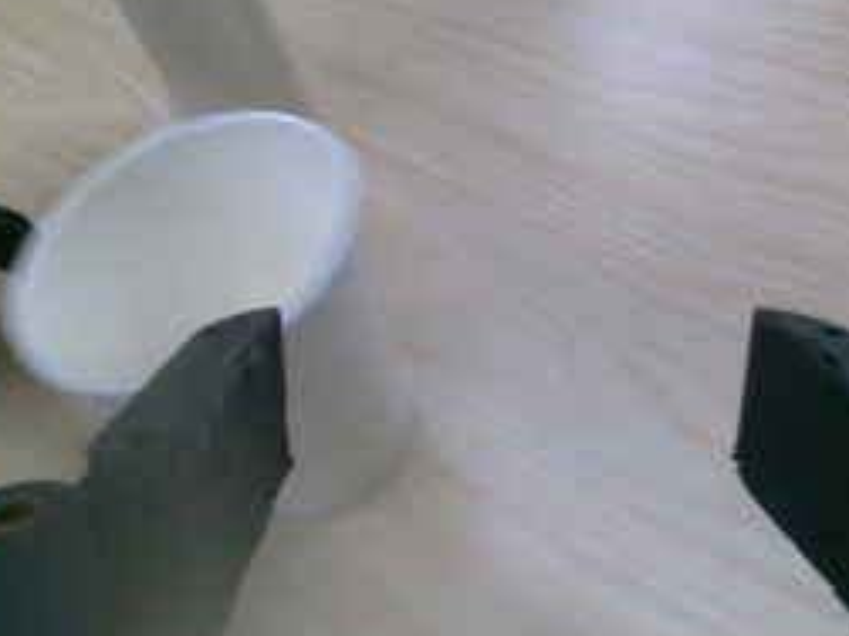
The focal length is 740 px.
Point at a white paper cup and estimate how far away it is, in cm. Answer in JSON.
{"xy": [208, 231], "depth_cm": 18.3}
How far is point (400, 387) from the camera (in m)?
0.216
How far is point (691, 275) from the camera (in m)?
0.234
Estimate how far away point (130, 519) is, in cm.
6.6
